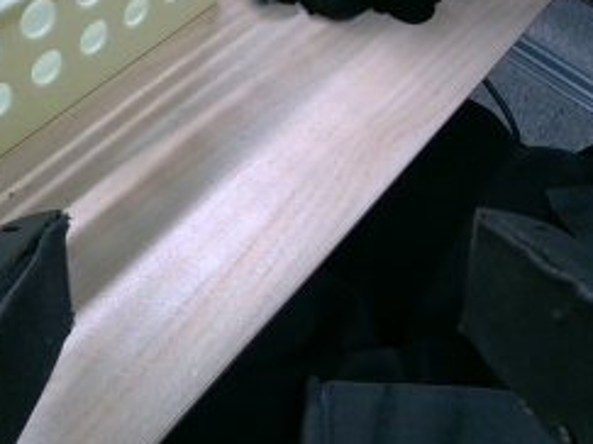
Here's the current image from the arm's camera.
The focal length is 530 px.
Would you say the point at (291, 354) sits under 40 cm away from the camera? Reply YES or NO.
YES
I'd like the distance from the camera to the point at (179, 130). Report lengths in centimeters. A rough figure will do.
Its depth is about 15 cm.
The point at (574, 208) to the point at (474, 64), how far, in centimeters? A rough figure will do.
Roughly 14 cm.
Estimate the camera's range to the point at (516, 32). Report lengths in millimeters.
Approximately 204 mm.
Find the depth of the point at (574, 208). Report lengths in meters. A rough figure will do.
Roughly 0.30 m.
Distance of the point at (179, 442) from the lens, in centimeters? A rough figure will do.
20 cm from the camera.
